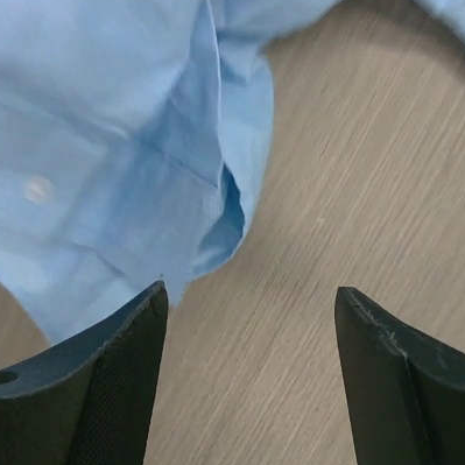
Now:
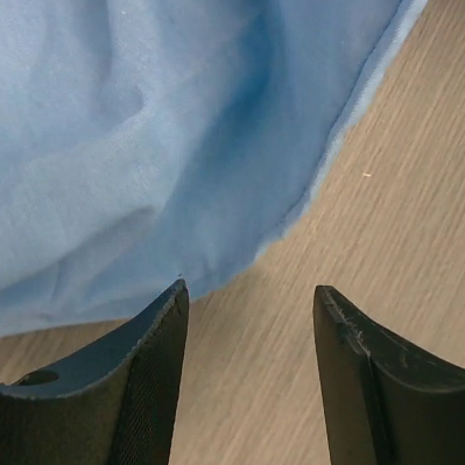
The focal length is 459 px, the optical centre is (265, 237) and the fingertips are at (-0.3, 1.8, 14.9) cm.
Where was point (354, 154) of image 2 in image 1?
[310, 203]
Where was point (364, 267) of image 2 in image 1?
[317, 290]
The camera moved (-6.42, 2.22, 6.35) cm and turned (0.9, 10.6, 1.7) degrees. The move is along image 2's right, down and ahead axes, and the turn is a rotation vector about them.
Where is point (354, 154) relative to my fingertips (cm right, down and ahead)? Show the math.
Same point in image 1: (310, 203)
Lens distortion: small
With the camera's turn undone = (310, 203) rotated by (-0.9, -10.6, -1.7) degrees = (224, 210)
Shift in x = 224 - 354 = -130 px
Pixels from centre = 224 - 265 = -41 px
Depth = (focal length × move right - pixels from centre × move ahead) / shift = (459 × (-6.42) - (-41) × 6.35) / (-130) = (-2946.78 - (-260.35)) / (-130) = -2686.43 / (-130) = 20.7 cm
Right of the camera = (x - centre x) × depth / focal length = (354 - 265) × 20.7 / 459 = 4.0 cm
Down from the camera = (y - centre y) × depth / focal length = (154 - 237) × 20.7 / 459 = -3.7 cm
From the fingertips = (right, down, depth) - fingertips = (4.0, -3.7, 20.7) - (-0.3, 1.8, 14.9) = (4.3, -5.5, 5.8) cm
If I closed now, would that point be between the fingertips? no
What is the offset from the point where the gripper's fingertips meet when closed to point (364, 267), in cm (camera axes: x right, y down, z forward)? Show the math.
Same point in image 1: (317, 290)
Lens distortion: small
With the camera's turn undone = (317, 290) rotated by (-0.9, -10.6, -1.7) degrees = (233, 297)
Shift in x = 233 - 364 = -131 px
Pixels from centre = 233 - 265 = -32 px
Depth = (focal length × move right - pixels from centre × move ahead) / shift = (459 × (-6.42) - (-32) × 6.35) / (-131) = (-2946.78 - (-203.2)) / (-131) = -2743.58 / (-131) = 20.9 cm
Right of the camera = (x - centre x) × depth / focal length = (364 - 265) × 20.9 / 459 = 4.5 cm
Down from the camera = (y - centre y) × depth / focal length = (267 - 237) × 20.9 / 459 = 1.4 cm
From the fingertips = (right, down, depth) - fingertips = (4.5, 1.4, 20.9) - (-0.3, 1.8, 14.9) = (4.8, -0.4, 6.0) cm
If I closed now, would that point be between the fingertips? no
